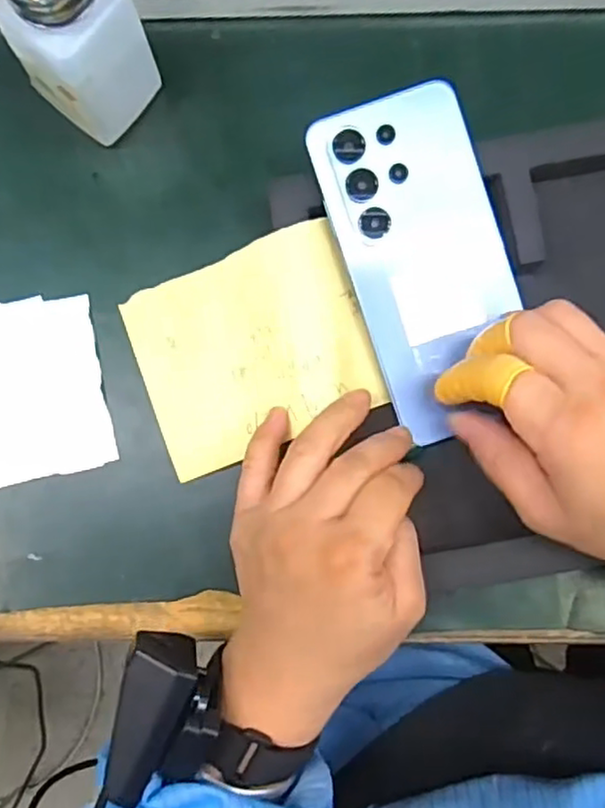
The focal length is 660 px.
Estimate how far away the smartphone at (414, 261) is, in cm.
33.4
